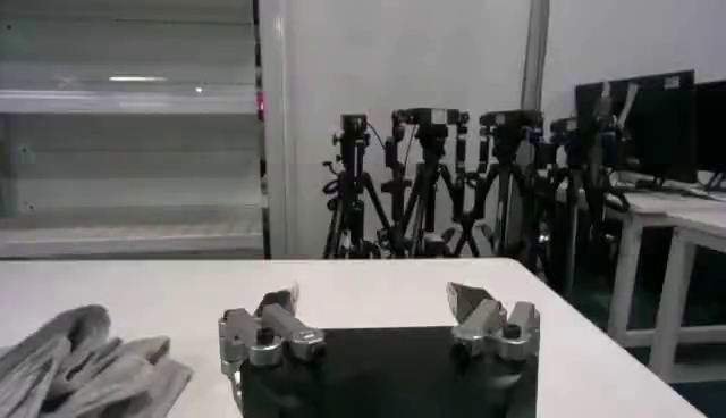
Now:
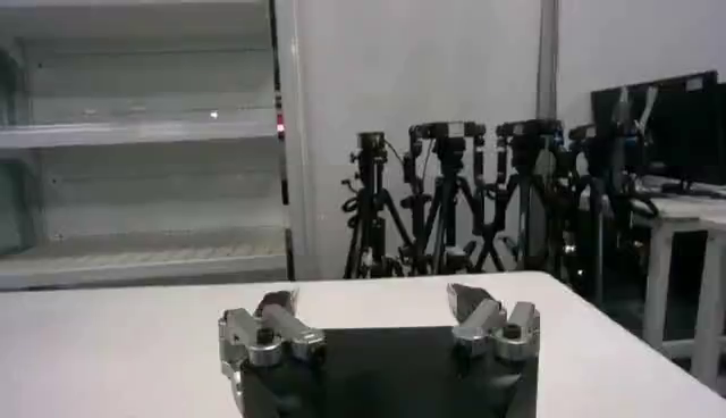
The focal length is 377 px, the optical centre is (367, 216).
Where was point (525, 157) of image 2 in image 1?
[506, 147]
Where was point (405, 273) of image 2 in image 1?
[383, 256]
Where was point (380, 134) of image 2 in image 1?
[362, 117]
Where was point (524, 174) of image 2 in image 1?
[504, 164]
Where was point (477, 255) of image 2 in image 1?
[455, 242]
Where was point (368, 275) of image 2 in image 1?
[346, 257]
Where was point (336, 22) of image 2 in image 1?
[324, 0]
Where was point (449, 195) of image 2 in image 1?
[430, 182]
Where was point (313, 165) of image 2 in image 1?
[296, 145]
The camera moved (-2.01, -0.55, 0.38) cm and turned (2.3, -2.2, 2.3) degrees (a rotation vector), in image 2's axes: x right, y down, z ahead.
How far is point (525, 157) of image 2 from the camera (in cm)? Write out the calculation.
Same point in image 1: (506, 147)
Lens distortion: small
With the camera's turn undone = (506, 147) rotated by (-2.3, 2.2, -2.3) degrees = (519, 156)
Shift in x = 519 - 525 = -6 px, too small to triangulate
Depth ≈ 124.3 cm
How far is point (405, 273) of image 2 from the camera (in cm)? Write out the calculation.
Same point in image 1: (383, 256)
Lens distortion: small
With the camera's turn undone = (383, 256) rotated by (-2.3, 2.2, -2.3) degrees = (400, 271)
Shift in x = 400 - 405 = -5 px, too small to triangulate
Depth ≈ 119.6 cm
